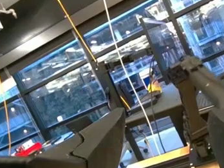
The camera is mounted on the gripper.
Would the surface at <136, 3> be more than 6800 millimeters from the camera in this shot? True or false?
false
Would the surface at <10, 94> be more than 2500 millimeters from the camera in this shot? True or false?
true
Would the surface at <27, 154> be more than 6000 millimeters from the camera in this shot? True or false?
false
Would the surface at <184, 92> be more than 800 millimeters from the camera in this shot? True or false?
false
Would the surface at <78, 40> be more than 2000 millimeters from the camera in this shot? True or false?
true
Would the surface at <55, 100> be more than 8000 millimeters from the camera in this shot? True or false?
false
